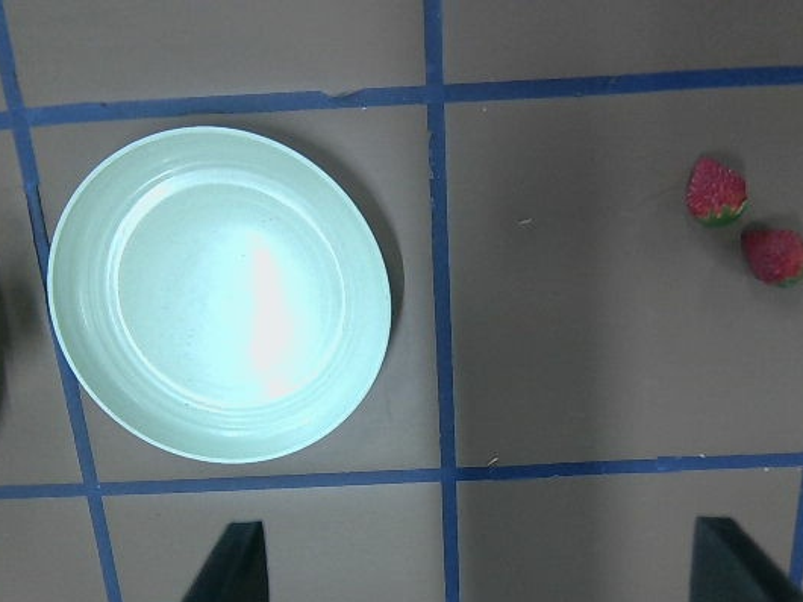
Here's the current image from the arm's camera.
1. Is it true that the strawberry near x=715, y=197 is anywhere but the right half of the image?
no
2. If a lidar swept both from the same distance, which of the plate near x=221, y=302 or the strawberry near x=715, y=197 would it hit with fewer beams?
the strawberry
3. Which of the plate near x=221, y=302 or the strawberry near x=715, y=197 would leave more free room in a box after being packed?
the strawberry
